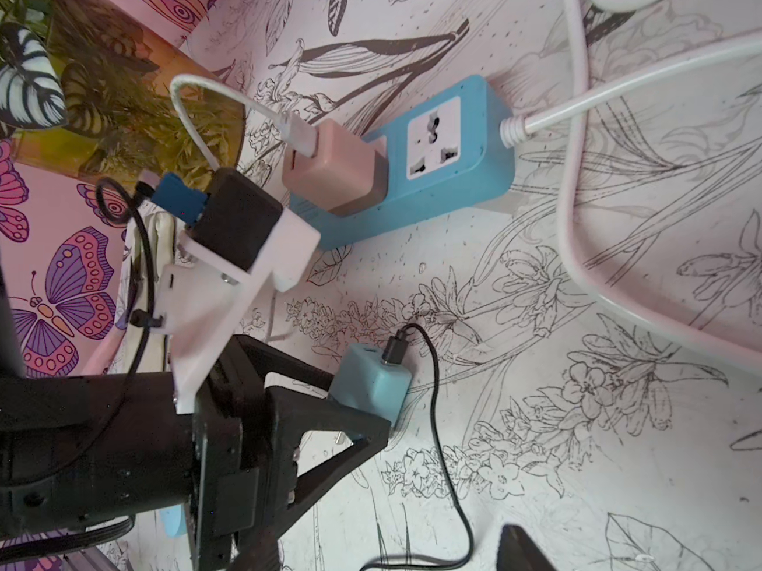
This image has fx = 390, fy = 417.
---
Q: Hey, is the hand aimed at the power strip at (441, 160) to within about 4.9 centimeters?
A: no
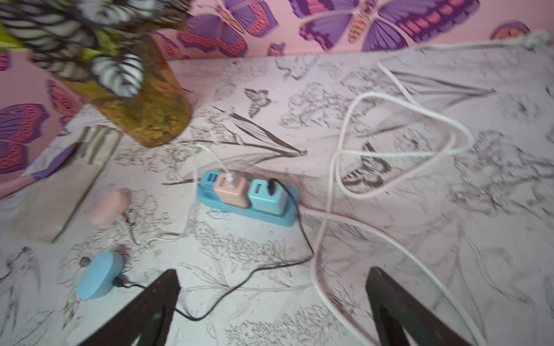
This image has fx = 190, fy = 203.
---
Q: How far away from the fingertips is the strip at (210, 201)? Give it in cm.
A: 22.1 centimeters
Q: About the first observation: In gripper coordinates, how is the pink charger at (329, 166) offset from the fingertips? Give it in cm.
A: left 3.0 centimeters / up 6.7 centimeters / forward 14.6 centimeters
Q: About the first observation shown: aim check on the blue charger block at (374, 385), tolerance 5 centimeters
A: yes
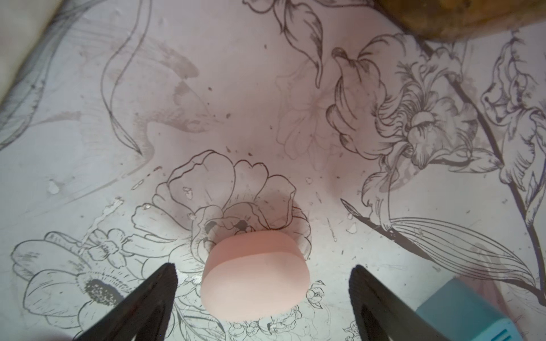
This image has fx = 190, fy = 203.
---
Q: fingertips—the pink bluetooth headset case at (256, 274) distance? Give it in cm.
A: 0.5 centimeters
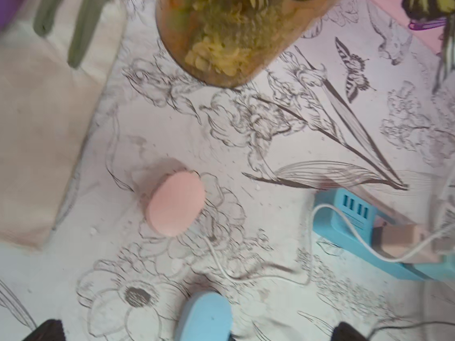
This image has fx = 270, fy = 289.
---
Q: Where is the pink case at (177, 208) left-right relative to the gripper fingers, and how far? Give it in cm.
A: left 1.8 centimeters
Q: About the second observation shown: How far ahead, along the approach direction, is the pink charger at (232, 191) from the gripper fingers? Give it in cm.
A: 14.3 centimeters
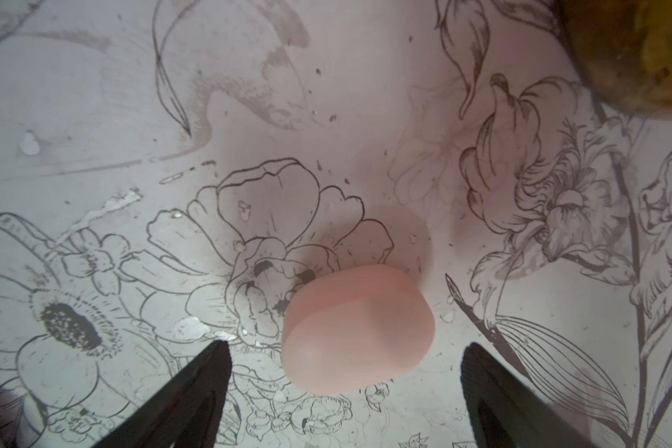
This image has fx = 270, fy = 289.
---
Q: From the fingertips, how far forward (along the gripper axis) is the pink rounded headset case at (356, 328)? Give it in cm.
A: 0.5 centimeters
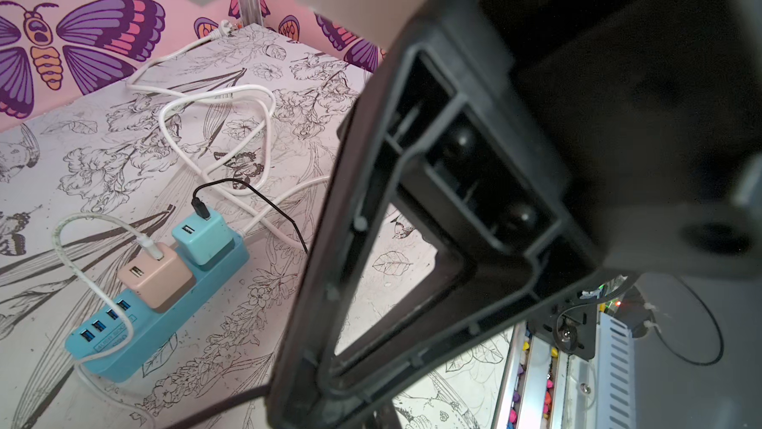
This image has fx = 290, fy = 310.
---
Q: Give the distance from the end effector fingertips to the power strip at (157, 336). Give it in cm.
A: 26.3 centimeters
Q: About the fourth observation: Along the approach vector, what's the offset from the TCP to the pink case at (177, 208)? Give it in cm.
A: 14.1 centimeters
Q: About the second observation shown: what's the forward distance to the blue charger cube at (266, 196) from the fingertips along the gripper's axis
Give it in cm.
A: 13.1 centimeters
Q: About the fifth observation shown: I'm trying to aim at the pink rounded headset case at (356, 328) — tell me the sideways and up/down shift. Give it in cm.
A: right 0.3 centimeters / up 0.7 centimeters
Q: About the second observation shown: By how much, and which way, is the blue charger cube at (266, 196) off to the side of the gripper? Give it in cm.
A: left 0.8 centimeters
